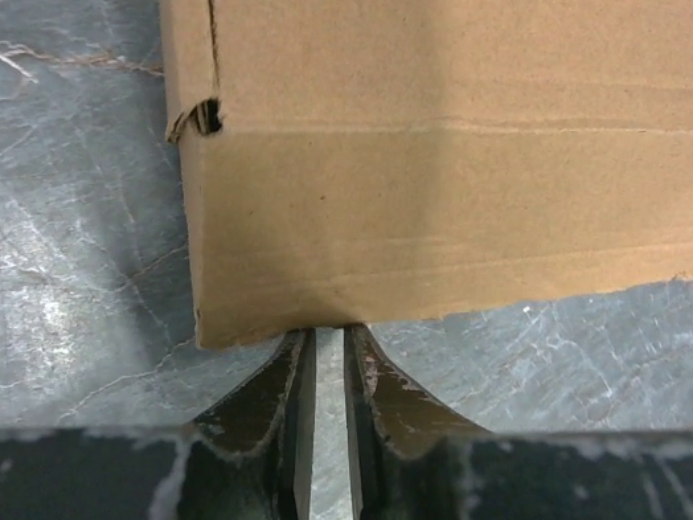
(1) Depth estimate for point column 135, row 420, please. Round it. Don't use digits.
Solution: five inches
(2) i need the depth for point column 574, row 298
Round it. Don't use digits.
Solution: seven inches
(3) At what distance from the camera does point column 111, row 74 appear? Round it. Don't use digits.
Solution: five inches
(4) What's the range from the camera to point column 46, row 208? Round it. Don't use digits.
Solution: five inches
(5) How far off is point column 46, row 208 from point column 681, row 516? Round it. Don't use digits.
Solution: five inches
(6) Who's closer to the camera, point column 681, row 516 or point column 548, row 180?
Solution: point column 681, row 516
